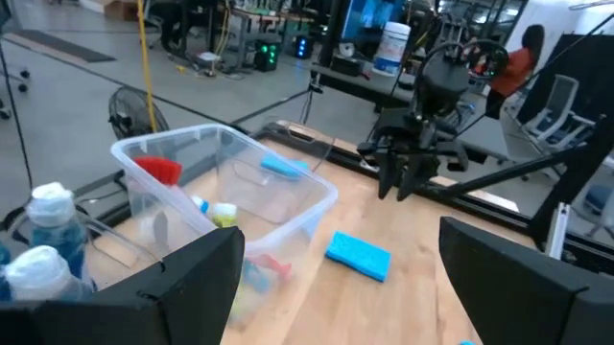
Based on this photo, what's the distance between the point at column 180, row 19 and the point at column 367, row 253 in cm?
=> roughly 513 cm
Based on this photo, what's the distance between the point at column 442, row 110 and the point at column 95, row 137 in cm?
=> roughly 253 cm
Based on this photo, what's the distance between the point at column 37, row 115 and the point at column 282, row 152 in cm?
=> roughly 255 cm
Let me know the depth of the point at column 95, row 137. Give it in cm.
=> It's roughly 227 cm from the lens.
Give me the range from the camera to the point at column 180, row 19. Give it in cm.
=> Roughly 456 cm.
distance from camera to the point at column 264, row 57 in cm?
=> 505 cm.
What's the depth to the point at column 367, row 253 in cm?
=> The depth is 52 cm.
closer to camera: the point at column 442, row 110 or the point at column 37, row 115?
=> The nearer one is the point at column 442, row 110.
